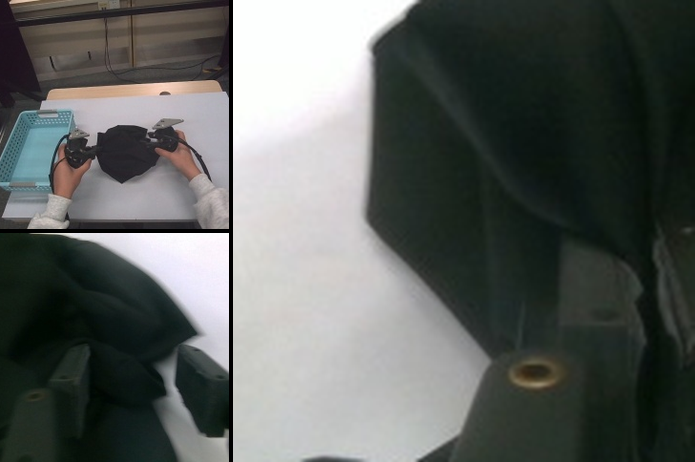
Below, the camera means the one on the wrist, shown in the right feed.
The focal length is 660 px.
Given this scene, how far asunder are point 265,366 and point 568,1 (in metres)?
0.111

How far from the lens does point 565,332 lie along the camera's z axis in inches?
3.18

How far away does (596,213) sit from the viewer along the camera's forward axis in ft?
0.356

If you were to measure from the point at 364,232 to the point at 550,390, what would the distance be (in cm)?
12.5

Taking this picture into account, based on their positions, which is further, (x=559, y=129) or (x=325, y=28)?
(x=325, y=28)

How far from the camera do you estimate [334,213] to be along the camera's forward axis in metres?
0.190

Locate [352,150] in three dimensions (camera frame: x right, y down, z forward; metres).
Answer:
(-0.032, -0.024, 0.201)

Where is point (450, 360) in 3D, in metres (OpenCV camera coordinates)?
(-0.003, 0.033, 0.170)

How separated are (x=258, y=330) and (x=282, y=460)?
0.033 meters

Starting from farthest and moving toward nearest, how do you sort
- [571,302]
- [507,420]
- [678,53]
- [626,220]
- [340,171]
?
[340,171]
[678,53]
[626,220]
[571,302]
[507,420]

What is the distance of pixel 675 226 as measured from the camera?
0.344 feet

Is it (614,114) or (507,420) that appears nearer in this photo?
(507,420)

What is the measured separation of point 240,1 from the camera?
0.754ft

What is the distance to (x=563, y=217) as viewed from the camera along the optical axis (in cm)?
11.5

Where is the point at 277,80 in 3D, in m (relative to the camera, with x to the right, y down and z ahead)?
(-0.056, -0.046, 0.214)

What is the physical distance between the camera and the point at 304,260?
18.3cm

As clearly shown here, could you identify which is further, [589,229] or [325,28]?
[325,28]

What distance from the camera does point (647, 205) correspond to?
112mm

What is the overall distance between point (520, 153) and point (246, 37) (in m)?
0.134

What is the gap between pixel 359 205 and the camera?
0.630ft

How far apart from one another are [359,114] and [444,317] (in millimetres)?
72

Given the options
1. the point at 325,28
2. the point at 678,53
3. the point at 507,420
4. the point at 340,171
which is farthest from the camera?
the point at 325,28

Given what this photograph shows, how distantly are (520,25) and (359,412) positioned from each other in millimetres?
97
